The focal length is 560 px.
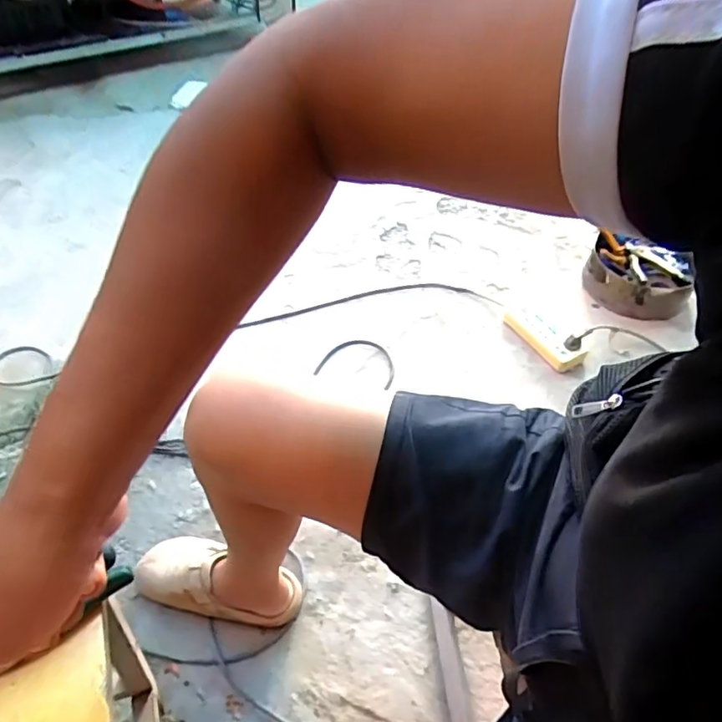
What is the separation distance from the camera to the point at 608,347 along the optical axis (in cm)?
118.2

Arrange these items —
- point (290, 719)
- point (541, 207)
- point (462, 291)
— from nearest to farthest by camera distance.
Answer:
point (541, 207) → point (290, 719) → point (462, 291)

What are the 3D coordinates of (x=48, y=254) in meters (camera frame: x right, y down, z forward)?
(-0.750, -0.255, 1.342)

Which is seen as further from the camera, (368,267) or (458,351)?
(368,267)

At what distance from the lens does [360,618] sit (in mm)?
830

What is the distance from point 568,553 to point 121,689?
1.790 ft

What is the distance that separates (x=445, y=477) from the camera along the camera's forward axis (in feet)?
1.544

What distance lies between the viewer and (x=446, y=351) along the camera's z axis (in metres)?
1.181

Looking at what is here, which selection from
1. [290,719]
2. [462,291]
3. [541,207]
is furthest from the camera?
[462,291]

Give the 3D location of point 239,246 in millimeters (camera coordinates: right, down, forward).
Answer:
(-54, -51, 247)

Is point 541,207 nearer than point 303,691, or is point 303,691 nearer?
point 541,207

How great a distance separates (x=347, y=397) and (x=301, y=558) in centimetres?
34.2

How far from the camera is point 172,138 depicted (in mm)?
228

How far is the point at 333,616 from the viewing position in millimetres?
832

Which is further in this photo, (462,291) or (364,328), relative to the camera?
(462,291)

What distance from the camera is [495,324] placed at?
48.44 inches

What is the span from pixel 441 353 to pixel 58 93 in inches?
56.84

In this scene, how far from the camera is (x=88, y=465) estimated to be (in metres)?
0.237

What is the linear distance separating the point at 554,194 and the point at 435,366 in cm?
95.1

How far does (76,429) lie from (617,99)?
9.18 inches

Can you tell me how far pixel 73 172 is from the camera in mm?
1557

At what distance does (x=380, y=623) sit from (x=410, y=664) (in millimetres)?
69

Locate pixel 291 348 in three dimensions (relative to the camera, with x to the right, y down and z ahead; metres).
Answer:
(-0.142, -0.026, 1.140)
